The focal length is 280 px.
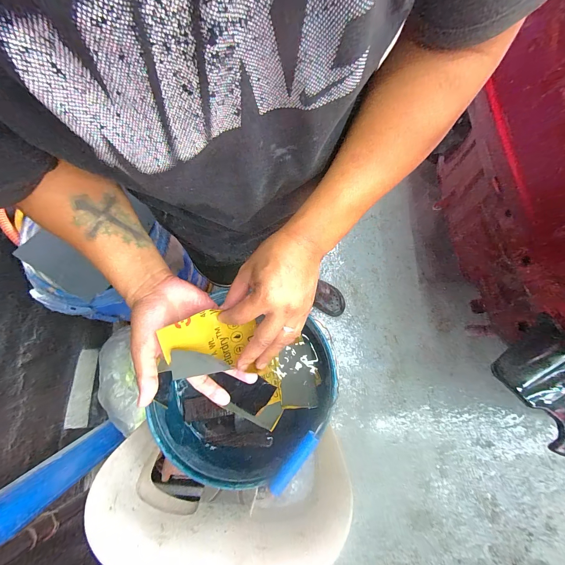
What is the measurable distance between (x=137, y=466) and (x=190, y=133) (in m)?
0.530

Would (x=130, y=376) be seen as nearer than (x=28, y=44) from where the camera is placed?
No

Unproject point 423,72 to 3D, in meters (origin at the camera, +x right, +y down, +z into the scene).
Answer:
(0.118, -0.175, 0.235)

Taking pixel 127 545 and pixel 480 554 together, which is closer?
pixel 127 545

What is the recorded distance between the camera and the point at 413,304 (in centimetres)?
126.5

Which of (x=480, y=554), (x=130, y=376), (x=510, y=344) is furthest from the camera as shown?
(x=480, y=554)

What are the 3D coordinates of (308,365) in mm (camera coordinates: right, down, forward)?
(50, 161, 550)

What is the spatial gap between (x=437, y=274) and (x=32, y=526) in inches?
58.12

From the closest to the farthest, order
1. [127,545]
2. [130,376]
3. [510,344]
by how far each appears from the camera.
[127,545]
[510,344]
[130,376]

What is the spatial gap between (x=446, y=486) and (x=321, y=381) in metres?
1.004

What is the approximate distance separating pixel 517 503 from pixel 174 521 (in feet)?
4.616

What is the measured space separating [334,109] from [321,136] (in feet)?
0.092

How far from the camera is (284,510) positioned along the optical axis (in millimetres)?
442

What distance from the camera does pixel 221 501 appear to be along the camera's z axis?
46.9 centimetres

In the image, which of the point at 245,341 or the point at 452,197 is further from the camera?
the point at 452,197

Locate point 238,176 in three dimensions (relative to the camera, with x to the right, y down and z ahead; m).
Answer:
(-0.049, -0.117, 0.311)

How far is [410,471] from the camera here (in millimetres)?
1108

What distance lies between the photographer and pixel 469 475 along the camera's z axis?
1.114 metres

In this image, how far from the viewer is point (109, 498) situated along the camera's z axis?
1.317 ft

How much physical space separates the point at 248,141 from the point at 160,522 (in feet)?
1.659

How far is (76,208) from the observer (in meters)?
0.314

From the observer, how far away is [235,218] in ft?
1.261

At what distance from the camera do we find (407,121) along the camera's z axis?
25.2 centimetres
